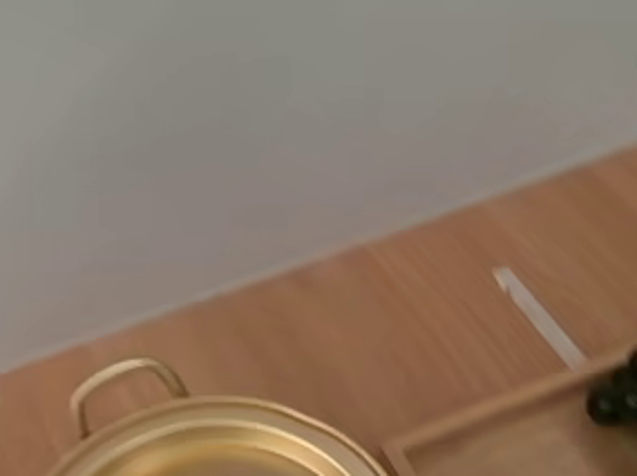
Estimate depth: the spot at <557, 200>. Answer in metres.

Its depth is about 0.585 metres.

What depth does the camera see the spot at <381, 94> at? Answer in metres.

The depth is 0.488 metres.

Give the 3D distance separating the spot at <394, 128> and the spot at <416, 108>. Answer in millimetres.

Around 16 millimetres.

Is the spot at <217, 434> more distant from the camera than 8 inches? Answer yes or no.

Yes

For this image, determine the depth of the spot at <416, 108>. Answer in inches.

I'd estimate 20.0 inches.

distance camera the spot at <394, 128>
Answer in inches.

It's about 20.1 inches away.

